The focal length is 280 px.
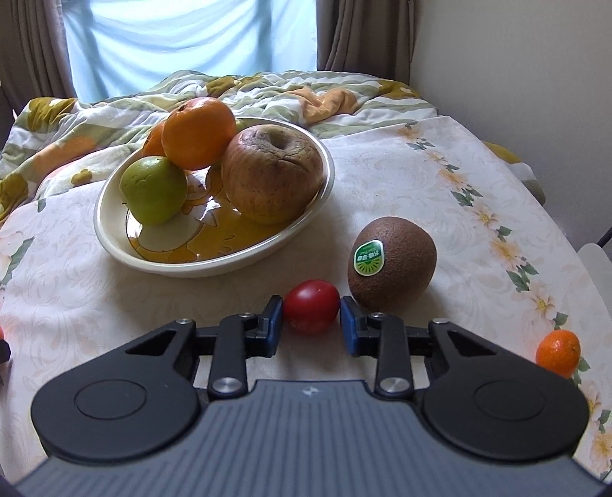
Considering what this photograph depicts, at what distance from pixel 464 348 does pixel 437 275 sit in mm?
117

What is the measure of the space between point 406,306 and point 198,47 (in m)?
1.453

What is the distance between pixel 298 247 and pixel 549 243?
0.227m

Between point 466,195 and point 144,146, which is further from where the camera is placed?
point 466,195

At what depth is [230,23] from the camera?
1.040 m

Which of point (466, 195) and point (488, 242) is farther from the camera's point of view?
point (466, 195)

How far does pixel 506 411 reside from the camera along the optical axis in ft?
0.130

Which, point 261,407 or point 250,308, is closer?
point 261,407

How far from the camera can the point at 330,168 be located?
0.207 m

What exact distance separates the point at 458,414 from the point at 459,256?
0.570 feet

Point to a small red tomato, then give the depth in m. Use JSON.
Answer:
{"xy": [312, 311], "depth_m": 0.127}

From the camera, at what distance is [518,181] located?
0.809ft

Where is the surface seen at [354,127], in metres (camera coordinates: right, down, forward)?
(0.120, -0.290, 0.726)

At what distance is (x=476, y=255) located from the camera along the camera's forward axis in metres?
0.194

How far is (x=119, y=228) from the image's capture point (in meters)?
0.186

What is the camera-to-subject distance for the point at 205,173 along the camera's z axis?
0.810 ft

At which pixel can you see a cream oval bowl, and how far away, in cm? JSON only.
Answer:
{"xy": [114, 244], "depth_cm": 15.6}

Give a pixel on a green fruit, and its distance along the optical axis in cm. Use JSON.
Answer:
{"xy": [152, 195], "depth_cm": 17.6}

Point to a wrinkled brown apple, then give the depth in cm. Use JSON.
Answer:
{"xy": [269, 177], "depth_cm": 16.2}

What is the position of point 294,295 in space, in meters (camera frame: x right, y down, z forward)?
(-0.007, 0.029, 0.133)

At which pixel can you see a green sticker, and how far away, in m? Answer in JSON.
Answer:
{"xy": [369, 258], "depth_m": 0.151}

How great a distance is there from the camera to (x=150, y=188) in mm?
174
